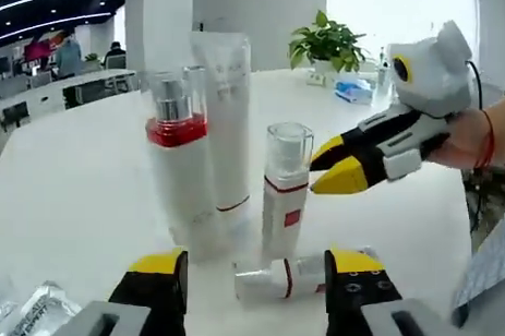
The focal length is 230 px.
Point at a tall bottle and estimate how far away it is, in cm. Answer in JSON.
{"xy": [178, 126], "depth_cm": 14.2}
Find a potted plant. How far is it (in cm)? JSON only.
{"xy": [327, 42], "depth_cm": 98.8}
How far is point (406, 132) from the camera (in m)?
0.162
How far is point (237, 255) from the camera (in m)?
0.195
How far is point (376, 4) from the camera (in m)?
1.772
